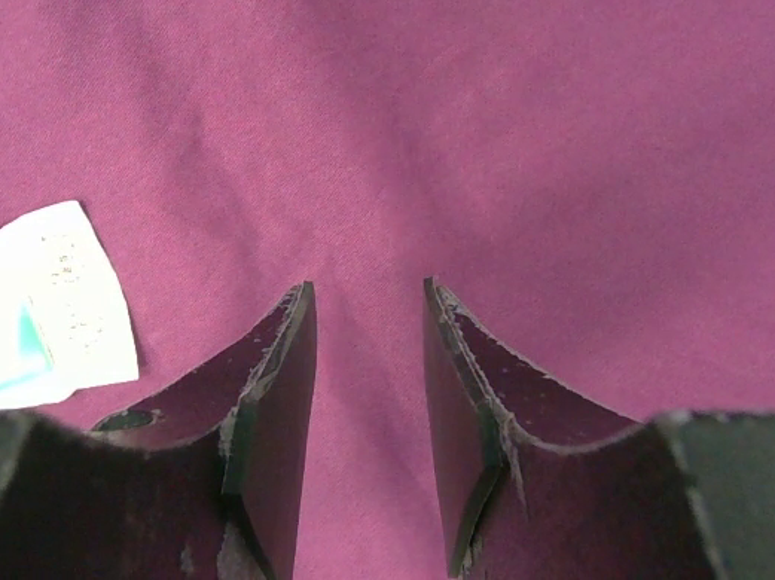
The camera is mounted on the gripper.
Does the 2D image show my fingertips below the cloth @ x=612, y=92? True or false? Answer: True.
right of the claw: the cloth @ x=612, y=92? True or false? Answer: true
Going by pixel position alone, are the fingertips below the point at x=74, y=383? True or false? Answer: False.
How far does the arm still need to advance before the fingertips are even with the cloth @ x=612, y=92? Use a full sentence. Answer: The remaining forward travel before the fingers are even with the cloth @ x=612, y=92 is 8 cm.
